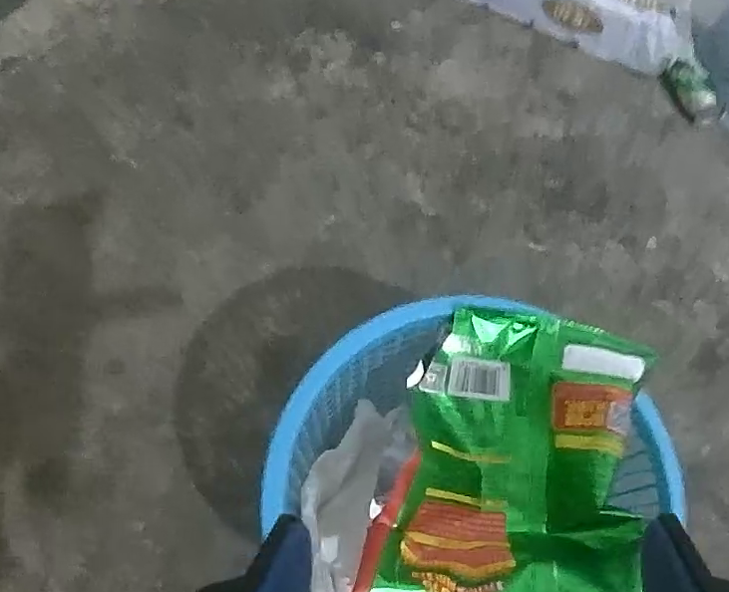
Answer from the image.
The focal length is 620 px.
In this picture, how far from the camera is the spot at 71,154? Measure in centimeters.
The spot at 71,154 sits about 60.1 centimeters away.

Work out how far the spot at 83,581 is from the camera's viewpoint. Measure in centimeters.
Somewhere near 42.7 centimeters.

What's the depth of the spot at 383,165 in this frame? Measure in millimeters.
Roughly 656 millimeters.

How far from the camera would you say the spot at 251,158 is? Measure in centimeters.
Around 63.2 centimeters.

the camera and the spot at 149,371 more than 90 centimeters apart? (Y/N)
N

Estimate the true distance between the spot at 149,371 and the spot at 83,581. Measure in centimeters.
Estimated: 18.8 centimeters.

